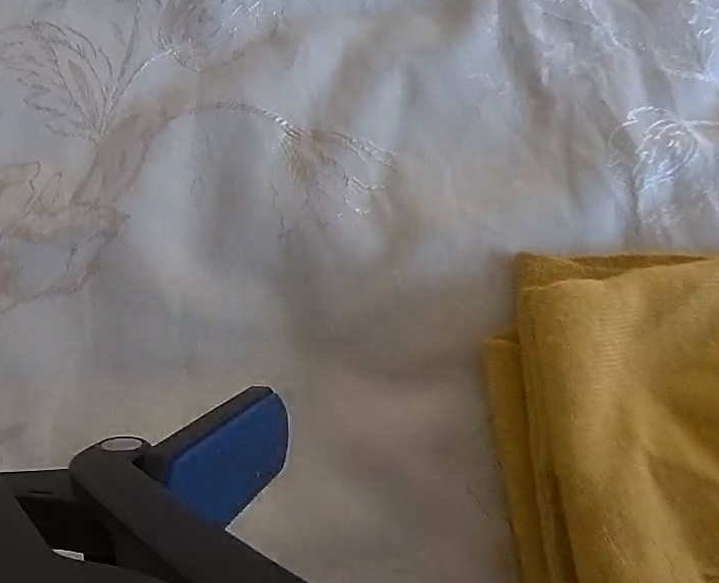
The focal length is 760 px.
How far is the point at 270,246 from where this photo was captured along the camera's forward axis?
0.757 ft

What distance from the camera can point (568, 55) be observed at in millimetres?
273

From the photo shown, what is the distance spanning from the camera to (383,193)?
242mm

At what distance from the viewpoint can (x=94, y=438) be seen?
0.202 metres

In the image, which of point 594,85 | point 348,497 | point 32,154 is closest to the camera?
point 348,497

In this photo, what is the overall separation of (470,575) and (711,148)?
181 millimetres

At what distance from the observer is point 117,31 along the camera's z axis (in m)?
0.257

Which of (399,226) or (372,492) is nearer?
(372,492)

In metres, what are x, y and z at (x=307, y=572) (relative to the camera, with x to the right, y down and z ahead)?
(-0.016, 0.075, 0.192)

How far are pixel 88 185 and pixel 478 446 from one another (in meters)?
0.145

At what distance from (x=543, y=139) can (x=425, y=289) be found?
0.240ft

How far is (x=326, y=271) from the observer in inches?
9.03

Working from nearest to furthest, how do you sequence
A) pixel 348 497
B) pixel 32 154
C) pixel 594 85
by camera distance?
pixel 348 497
pixel 32 154
pixel 594 85

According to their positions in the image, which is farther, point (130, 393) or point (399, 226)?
point (399, 226)

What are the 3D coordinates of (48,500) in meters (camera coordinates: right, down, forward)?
(-0.043, 0.028, 0.093)

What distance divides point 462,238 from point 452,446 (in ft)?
0.219

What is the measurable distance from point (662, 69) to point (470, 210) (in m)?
0.110

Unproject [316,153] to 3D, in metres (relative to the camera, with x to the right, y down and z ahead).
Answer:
(-0.015, -0.045, 0.245)

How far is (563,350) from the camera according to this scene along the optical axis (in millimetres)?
199

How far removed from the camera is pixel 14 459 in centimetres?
19.7

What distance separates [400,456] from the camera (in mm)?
208

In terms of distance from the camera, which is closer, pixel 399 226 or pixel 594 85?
pixel 399 226

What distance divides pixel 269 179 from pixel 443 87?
0.073 meters
